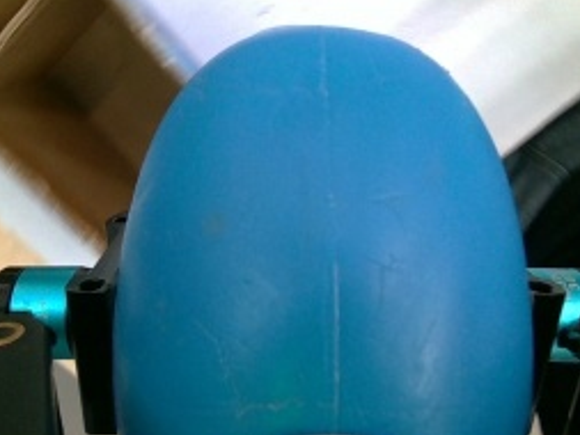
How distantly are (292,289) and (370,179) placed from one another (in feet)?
0.065

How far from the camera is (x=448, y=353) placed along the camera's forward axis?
6.7 centimetres

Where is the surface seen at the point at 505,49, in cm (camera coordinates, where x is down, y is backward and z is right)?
(-13.4, -41.3, 17.0)

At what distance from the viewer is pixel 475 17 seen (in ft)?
1.321

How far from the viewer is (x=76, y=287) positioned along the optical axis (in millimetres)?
83

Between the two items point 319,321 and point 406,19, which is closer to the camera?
point 319,321

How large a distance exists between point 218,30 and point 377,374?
362 millimetres

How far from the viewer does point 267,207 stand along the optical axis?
0.234 ft

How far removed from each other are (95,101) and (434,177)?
363mm

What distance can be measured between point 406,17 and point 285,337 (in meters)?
0.382

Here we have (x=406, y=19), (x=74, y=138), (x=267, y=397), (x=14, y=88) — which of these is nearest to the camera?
(x=267, y=397)

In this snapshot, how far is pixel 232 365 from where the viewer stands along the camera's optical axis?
65mm

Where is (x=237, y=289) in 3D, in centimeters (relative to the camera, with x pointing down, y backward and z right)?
(1.0, -6.8, -0.7)

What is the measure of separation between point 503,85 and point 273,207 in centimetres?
40.6

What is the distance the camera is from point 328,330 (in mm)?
66

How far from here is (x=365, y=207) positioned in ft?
0.235

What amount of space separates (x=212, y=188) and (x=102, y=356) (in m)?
0.037

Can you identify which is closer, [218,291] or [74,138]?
[218,291]

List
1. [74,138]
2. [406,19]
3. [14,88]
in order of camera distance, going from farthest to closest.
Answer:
[406,19] > [74,138] > [14,88]

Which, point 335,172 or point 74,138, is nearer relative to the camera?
point 335,172

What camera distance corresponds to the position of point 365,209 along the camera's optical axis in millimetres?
72

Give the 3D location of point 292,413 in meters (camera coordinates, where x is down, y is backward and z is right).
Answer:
(0.025, -0.063, 0.000)

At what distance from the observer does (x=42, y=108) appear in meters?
0.319
